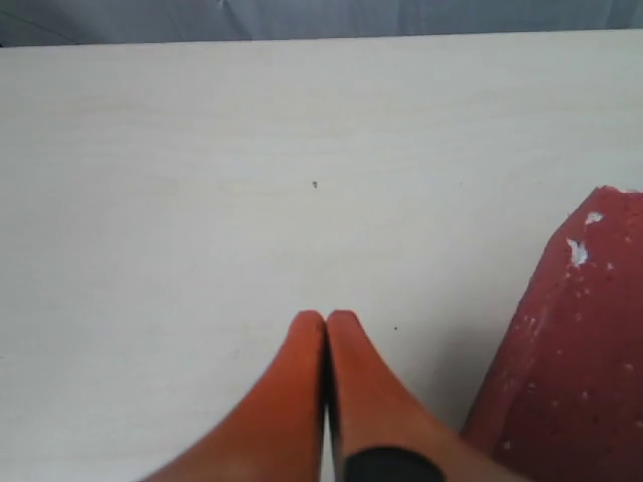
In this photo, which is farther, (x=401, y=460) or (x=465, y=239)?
(x=465, y=239)

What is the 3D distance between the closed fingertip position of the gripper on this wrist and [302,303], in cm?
7.6

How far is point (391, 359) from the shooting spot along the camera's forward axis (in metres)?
0.184

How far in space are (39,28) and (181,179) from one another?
0.166 meters

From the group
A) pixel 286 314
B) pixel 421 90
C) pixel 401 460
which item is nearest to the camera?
pixel 401 460

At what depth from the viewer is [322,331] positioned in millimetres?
103

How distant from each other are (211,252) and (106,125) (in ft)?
0.291

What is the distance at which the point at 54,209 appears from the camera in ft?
0.716

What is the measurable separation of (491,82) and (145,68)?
17.5cm

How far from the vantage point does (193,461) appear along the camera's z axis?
0.204 ft

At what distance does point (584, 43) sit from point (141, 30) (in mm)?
256

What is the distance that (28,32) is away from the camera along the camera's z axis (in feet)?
0.990

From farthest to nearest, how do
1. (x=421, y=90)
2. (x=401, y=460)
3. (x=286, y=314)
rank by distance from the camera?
(x=421, y=90), (x=286, y=314), (x=401, y=460)

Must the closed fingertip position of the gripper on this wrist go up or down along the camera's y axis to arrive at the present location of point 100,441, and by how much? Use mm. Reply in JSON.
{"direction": "down", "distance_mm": 45}

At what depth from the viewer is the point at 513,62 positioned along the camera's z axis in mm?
251

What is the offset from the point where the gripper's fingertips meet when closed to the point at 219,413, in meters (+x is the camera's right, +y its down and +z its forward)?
(-0.037, 0.037, 0.057)

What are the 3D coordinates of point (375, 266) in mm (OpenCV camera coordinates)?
(23, 19, 201)

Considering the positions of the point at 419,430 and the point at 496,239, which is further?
the point at 496,239

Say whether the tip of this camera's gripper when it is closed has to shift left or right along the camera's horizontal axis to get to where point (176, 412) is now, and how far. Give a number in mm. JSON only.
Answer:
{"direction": "left", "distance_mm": 53}

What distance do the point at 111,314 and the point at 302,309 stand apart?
0.075 metres

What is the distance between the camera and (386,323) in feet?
0.624

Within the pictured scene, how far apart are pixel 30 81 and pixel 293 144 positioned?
0.141 m

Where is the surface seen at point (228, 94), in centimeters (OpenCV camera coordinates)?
(-4.5, -6.2, 24.7)

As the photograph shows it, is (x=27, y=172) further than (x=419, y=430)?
Yes

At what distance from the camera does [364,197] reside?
0.711 feet

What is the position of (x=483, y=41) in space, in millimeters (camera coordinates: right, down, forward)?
(85, -92, 259)

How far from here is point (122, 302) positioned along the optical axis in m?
0.197
